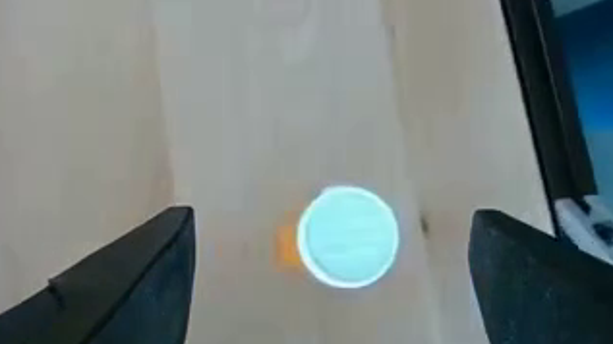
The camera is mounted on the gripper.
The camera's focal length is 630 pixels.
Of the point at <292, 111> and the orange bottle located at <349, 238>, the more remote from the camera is the point at <292, 111>.
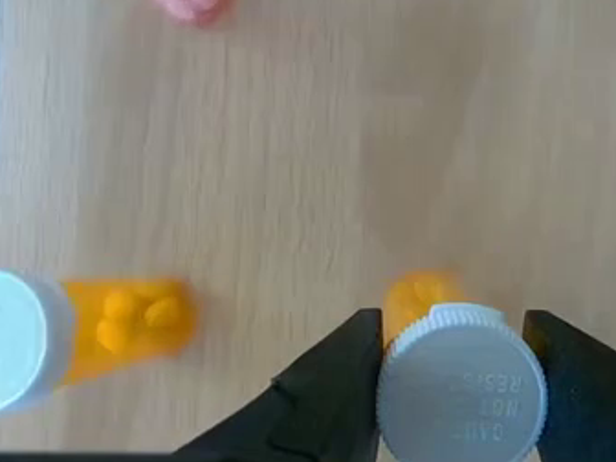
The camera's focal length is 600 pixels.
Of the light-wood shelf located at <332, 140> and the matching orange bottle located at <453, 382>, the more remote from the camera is the light-wood shelf.
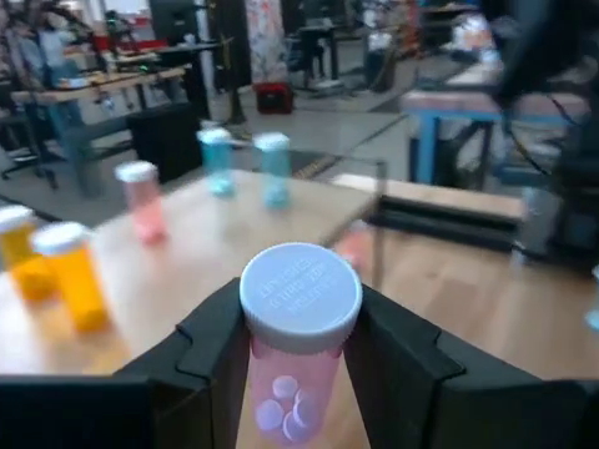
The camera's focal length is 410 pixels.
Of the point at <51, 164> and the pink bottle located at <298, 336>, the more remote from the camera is the point at <51, 164>.
